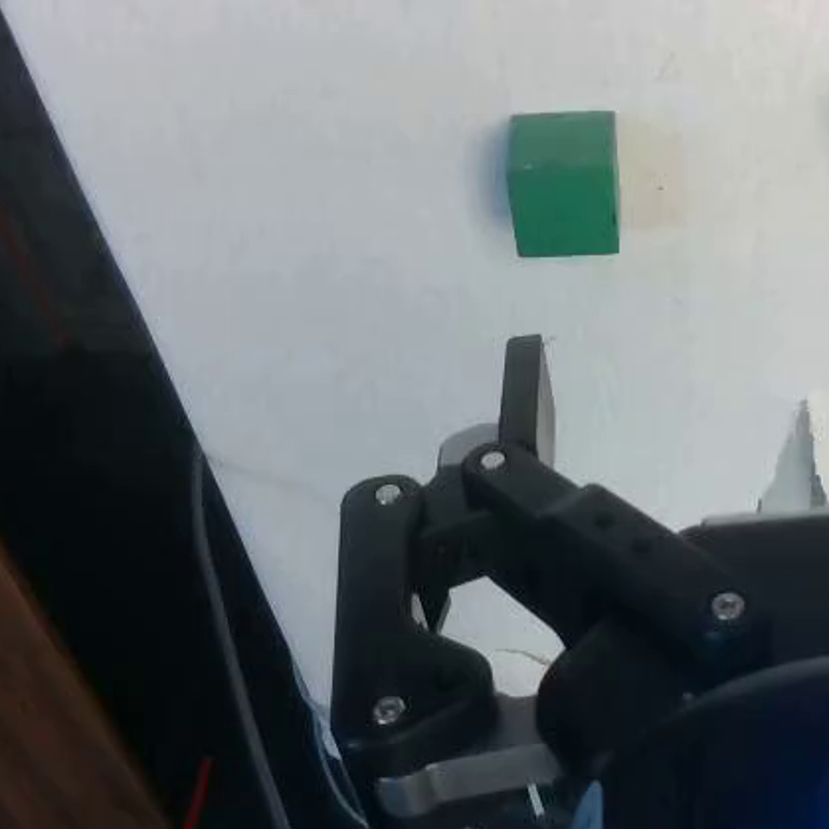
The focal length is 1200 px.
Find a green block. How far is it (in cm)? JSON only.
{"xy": [562, 157], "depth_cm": 55.0}
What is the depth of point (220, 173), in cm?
61.3
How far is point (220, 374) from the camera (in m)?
0.71
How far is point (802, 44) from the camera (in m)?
0.55
